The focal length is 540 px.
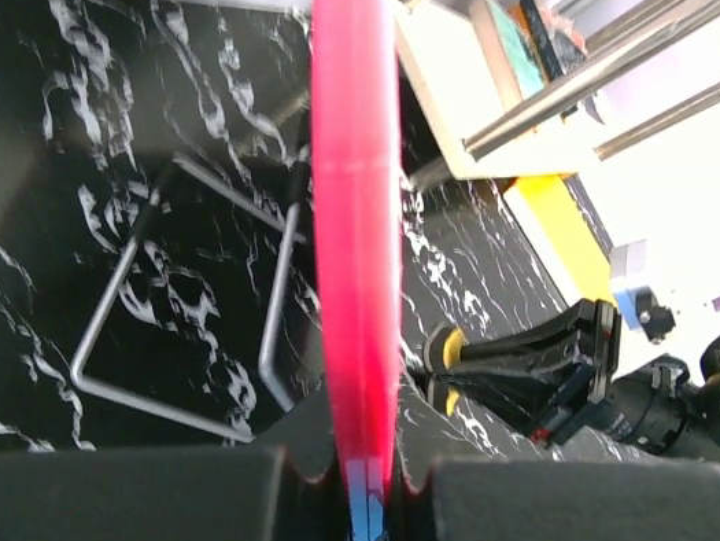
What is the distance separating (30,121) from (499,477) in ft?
1.046

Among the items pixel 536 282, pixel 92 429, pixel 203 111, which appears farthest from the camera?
pixel 536 282

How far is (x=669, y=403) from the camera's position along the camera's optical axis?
333mm

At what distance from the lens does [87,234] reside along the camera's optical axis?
0.921ft

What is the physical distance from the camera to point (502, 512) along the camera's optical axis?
35 mm

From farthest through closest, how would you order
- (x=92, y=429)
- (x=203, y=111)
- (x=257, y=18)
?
1. (x=257, y=18)
2. (x=203, y=111)
3. (x=92, y=429)

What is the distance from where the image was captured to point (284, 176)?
40.7 centimetres

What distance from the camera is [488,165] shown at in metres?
0.527

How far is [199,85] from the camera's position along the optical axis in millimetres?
380

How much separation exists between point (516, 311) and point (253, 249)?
35.1cm

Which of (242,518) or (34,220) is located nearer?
(242,518)

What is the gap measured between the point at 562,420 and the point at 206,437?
0.757ft

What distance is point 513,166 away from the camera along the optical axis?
0.578m

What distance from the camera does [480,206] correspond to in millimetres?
630

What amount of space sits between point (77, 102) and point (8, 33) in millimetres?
45

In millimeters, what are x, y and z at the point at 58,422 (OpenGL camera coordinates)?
(-134, -67, -238)

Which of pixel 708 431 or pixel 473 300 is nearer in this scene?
pixel 708 431

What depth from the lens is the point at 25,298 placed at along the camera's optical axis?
248 millimetres

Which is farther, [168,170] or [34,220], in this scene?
[168,170]

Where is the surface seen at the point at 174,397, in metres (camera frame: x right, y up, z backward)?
(-0.097, -0.066, -0.280)

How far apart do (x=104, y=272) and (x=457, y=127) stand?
34.5 cm

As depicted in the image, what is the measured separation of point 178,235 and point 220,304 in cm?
4.7

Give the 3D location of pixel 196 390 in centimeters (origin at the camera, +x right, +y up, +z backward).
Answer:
(-8.8, -6.5, -29.0)
